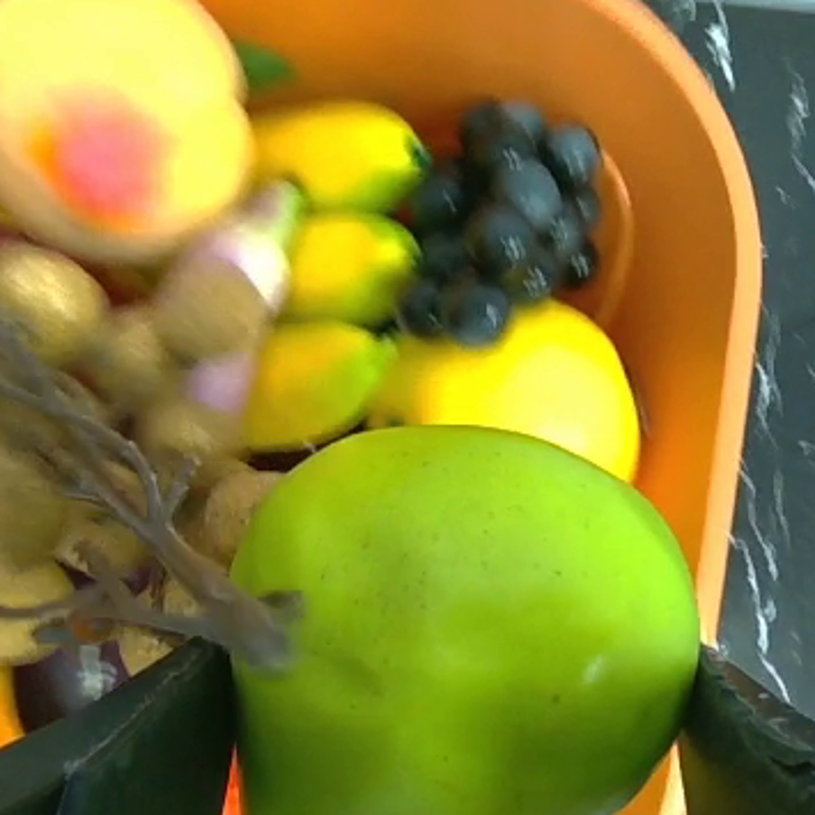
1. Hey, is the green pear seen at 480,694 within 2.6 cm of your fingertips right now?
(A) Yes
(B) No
(B) No
